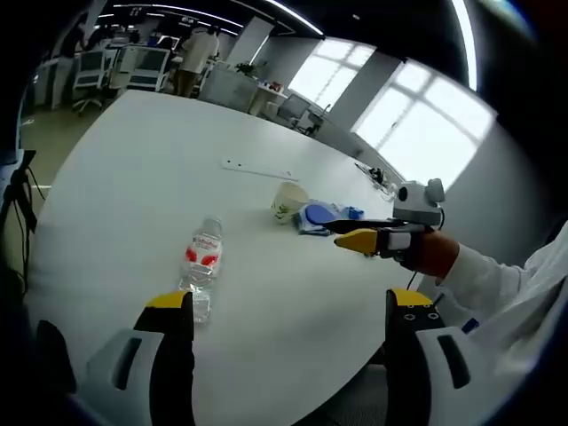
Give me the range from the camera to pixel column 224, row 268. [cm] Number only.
28.3
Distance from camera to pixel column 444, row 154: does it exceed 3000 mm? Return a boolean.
False
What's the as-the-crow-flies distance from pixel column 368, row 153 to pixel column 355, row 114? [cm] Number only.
73.3
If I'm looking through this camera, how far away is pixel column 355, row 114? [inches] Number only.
104.1
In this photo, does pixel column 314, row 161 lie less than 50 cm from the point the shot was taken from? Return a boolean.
False
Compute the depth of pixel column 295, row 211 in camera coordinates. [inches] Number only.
16.5
